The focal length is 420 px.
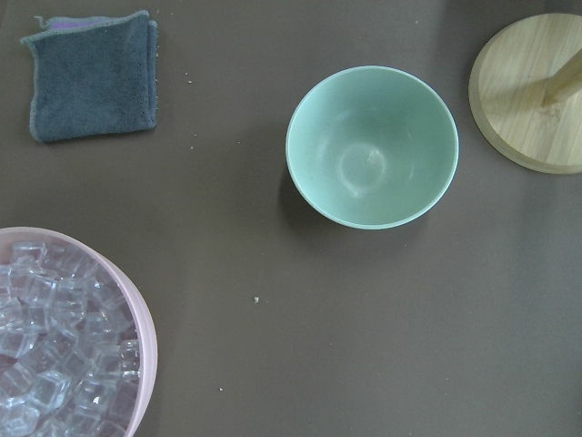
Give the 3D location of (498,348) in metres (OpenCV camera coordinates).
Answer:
(0.173, 0.110, 0.352)

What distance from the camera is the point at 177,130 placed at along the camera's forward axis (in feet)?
1.35

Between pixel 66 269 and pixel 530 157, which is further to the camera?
pixel 530 157

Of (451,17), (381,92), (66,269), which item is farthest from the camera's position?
(451,17)

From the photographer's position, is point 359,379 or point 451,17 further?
point 451,17

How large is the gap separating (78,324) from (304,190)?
20.7 cm

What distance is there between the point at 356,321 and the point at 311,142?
6.31 inches

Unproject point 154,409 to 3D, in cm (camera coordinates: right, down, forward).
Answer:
(-12.1, 16.8, 36.8)

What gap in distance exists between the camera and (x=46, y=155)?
1.374 ft

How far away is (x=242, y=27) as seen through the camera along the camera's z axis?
424 mm

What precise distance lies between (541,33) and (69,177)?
1.528 feet

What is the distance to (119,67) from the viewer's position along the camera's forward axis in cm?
41.5

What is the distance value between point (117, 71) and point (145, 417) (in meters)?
0.33

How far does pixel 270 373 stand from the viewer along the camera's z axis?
36.5 centimetres

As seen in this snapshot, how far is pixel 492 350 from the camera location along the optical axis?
13.85 inches

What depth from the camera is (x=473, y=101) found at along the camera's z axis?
1.260 feet

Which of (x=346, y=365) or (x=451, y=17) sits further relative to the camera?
(x=451, y=17)

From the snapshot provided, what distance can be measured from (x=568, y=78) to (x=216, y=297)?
0.35 meters

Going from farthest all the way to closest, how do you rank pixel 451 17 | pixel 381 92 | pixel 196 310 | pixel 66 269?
pixel 451 17 → pixel 196 310 → pixel 381 92 → pixel 66 269

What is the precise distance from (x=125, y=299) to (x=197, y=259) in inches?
3.56

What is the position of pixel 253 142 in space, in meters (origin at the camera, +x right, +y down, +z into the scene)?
(-0.037, -0.071, 0.402)

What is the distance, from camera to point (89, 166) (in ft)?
1.35

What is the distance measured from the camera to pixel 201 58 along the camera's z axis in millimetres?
422
